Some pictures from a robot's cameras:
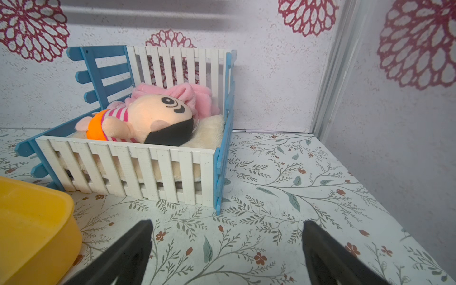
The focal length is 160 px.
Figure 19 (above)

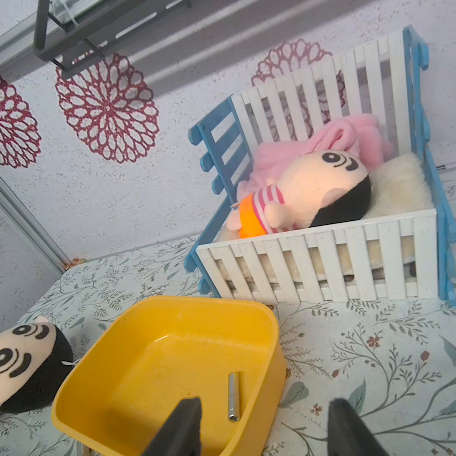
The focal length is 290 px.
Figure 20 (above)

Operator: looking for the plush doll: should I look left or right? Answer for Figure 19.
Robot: Left
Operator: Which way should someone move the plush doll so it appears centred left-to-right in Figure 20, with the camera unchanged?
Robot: Right
